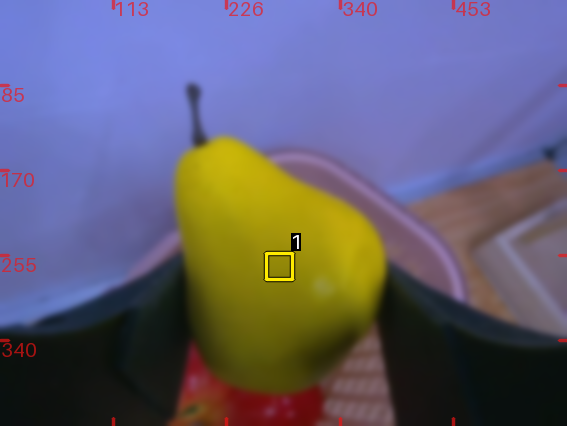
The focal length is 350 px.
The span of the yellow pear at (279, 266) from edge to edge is 68 millimetres.
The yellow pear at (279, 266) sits 100 millimetres from the camera.
